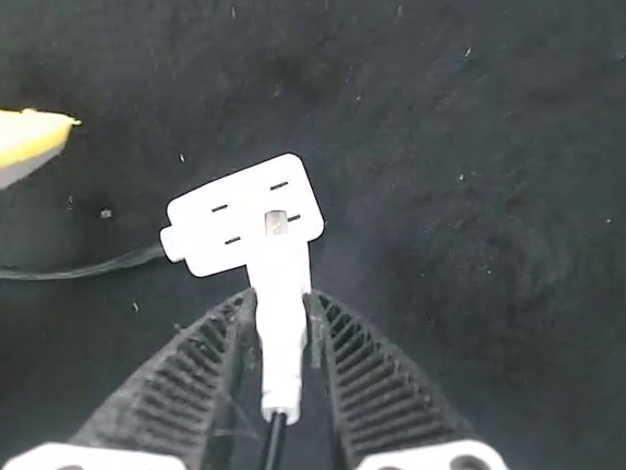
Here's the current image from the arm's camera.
Say the depth of the white outlet block at pixel (213,228). Reply in plain English. Answer: I'd estimate 17.0 cm.
Does the spot at (121,195) sit beyond the 34 cm mark from the camera? Answer: nope
Length of the straight line joining the spot at (256,442) and the white outlet block at pixel (213,228)? Reply in plain English. Answer: That's roughly 8.7 cm.
Under 28 cm from the camera, the spot at (256,442)? Answer: yep
What's the spatial distance between the spot at (121,195) and the spot at (304,104)? Reply in plain English. Answer: roughly 7.5 cm
Depth of the spot at (120,182) from the viewer? Reply in plain English. Answer: Somewhere near 18.0 cm.
